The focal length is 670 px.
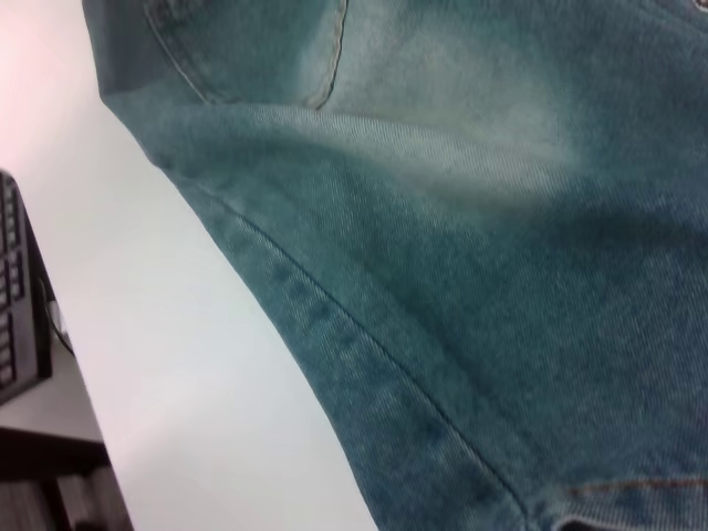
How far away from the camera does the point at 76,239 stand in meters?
0.365

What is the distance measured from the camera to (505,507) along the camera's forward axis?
21.0 centimetres

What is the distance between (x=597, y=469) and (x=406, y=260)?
0.328ft

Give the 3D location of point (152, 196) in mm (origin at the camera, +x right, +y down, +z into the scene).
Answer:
(-108, -37, 347)

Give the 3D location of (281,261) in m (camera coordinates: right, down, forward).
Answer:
(-0.034, -0.002, 0.286)

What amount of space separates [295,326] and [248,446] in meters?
0.051

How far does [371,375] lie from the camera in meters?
0.244

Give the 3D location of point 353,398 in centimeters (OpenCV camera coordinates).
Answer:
(-0.3, 4.8, 24.4)

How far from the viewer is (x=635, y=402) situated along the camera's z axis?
0.677 feet

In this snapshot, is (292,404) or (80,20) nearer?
(292,404)

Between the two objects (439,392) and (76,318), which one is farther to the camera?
(76,318)

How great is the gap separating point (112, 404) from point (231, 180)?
118 mm

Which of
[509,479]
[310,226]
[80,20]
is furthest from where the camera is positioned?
[80,20]

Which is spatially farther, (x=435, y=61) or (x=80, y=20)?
(x=80, y=20)

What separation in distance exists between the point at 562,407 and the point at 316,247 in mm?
117

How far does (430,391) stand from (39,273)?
0.660 metres

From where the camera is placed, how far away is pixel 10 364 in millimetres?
735

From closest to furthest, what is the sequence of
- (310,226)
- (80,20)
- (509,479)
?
1. (509,479)
2. (310,226)
3. (80,20)

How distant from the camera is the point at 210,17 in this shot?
374mm

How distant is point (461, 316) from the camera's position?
242 millimetres

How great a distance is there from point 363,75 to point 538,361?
0.152m

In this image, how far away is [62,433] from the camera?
90.8 cm

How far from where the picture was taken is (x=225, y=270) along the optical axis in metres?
0.307
